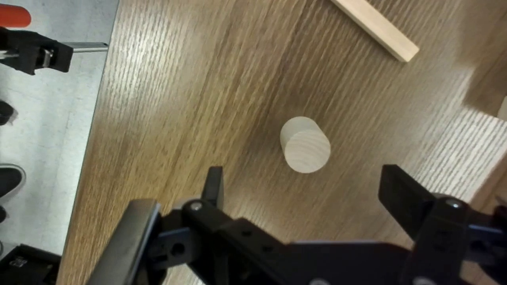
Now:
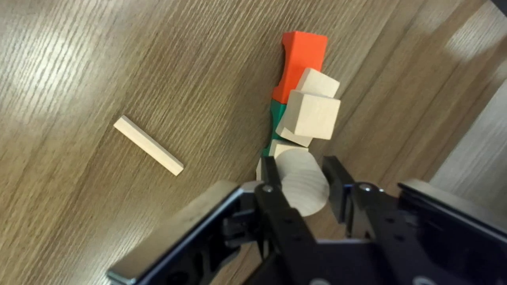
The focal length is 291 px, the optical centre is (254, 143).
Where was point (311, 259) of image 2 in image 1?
on the gripper
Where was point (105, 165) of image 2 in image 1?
[305, 59]
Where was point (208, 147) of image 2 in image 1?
[451, 15]
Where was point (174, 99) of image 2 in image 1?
out of view
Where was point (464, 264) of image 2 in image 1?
on the gripper
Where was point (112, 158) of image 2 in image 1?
[314, 48]
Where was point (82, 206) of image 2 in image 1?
[276, 121]
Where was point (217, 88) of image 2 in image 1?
out of view
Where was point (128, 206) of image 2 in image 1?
[332, 120]
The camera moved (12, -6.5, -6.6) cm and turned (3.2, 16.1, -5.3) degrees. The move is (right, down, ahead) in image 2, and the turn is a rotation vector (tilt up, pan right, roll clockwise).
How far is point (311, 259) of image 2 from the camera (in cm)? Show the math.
In image 1: it moves with the camera, so can't triangulate
Depth by eye: about 7.7 cm
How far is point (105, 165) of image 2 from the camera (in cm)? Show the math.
In image 1: (305, 59)
Lens distortion: small
With the camera's turn undone = (305, 59) rotated by (-3.2, -16.1, 5.3) degrees = (229, 79)
Disparity in x = 229 - 105 = 124 px
Pixels from centre = 229 - 254 = -25 px
Depth = (focal length * move right - pixels from centre * move ahead) / disparity = (291 * 12 - (-25) * (-6.6)) / 124 = (3492 - 165) / 124 = 3327 / 124 = 26.8 cm
